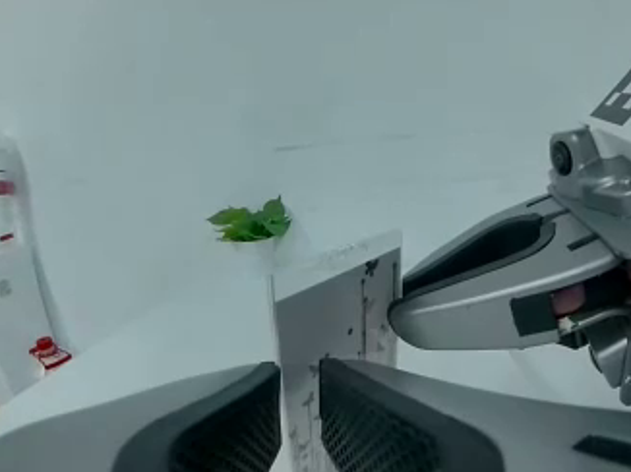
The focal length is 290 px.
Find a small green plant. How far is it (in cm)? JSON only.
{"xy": [239, 223], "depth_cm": 65.0}
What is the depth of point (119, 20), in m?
0.703
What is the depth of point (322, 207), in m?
0.691
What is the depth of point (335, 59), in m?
0.626
